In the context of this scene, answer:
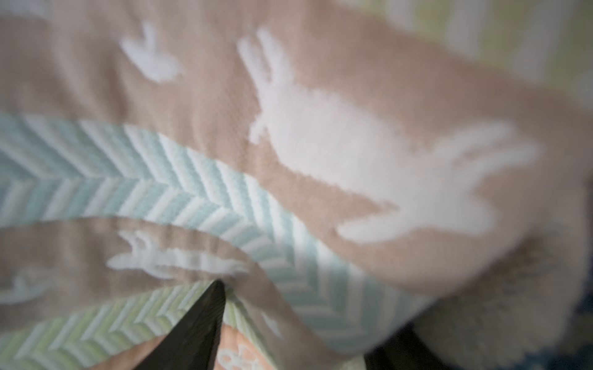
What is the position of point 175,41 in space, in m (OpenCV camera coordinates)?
(-0.028, -0.032, 0.052)

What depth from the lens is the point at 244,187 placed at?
0.069 m

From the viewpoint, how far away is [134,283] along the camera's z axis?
0.098 m

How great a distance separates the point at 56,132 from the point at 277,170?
6.2 centimetres

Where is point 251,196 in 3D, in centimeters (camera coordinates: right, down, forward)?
(-1.3, 0.6, 7.0)

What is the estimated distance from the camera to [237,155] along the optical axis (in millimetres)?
63

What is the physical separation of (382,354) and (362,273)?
30mm

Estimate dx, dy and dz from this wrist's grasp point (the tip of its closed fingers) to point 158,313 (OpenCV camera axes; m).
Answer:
(-0.070, 0.017, 0.014)

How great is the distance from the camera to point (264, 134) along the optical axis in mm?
57

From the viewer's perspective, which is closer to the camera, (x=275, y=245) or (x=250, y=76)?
(x=250, y=76)

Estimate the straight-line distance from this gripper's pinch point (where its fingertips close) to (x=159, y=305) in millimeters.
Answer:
70

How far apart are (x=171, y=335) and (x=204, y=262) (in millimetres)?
32

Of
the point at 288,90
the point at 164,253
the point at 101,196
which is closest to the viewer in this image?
the point at 288,90

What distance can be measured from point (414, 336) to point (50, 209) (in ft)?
0.404

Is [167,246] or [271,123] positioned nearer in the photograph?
[271,123]

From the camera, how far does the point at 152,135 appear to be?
0.204 feet

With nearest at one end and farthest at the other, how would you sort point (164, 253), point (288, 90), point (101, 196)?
point (288, 90) < point (101, 196) < point (164, 253)

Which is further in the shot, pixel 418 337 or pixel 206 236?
pixel 206 236

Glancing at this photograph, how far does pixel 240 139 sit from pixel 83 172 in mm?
52

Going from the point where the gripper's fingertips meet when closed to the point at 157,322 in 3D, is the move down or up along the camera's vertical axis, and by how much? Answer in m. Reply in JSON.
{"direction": "down", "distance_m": 0.022}

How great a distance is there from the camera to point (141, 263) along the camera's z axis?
94 mm

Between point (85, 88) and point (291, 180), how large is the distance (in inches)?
2.40

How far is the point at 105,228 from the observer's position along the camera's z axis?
8.3cm

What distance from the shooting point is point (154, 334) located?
0.370ft

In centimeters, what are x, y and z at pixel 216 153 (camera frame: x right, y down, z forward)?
(-2.2, -0.7, 6.3)

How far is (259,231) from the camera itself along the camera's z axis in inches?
3.03

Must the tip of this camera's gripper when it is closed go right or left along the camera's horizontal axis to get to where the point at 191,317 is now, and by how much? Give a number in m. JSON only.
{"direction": "left", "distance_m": 0.034}
